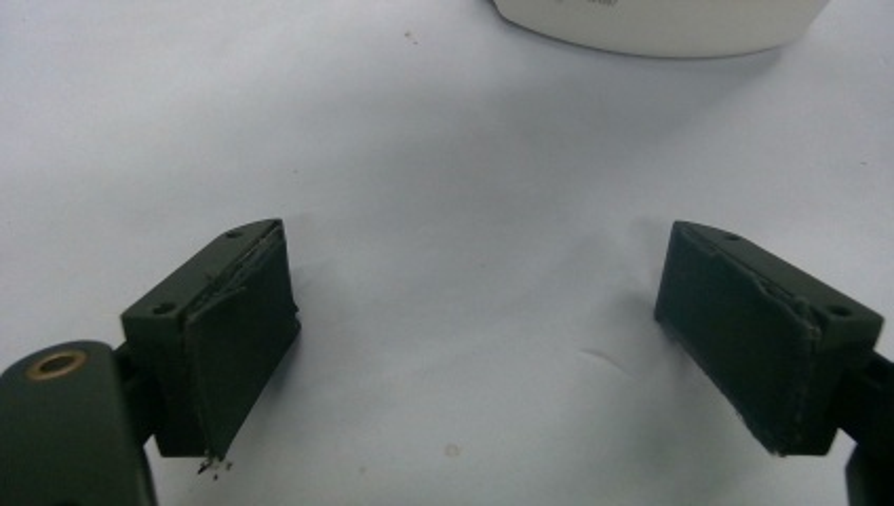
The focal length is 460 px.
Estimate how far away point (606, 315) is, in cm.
10.0
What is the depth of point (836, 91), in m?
0.130
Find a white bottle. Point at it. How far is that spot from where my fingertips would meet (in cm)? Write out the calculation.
Where the fingertips would meet: at (488, 279), depth: about 11.2 cm
White bottle: at (654, 22), depth: about 13.0 cm
Ahead = object depth - fingertip depth = 13.0 - 11.2 = 1.8 cm
Right of the fingertips: about 5.0 cm
Down from the fingertips: about -7.3 cm
Distance = sqrt(ahead^2 + right^2 + down^2) = sqrt(1.8^2 + 5.0^2 + (-7.3)^2) = 9.0 cm
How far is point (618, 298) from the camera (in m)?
0.102
